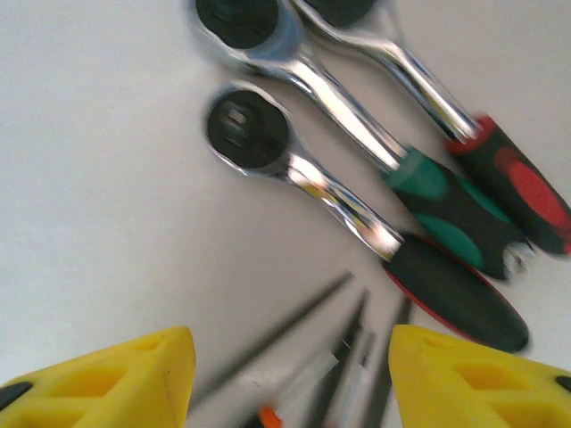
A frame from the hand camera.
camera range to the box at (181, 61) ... no box in view
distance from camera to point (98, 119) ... 12.0 centimetres
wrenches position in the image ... (357, 218)
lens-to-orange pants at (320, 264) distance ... not in frame
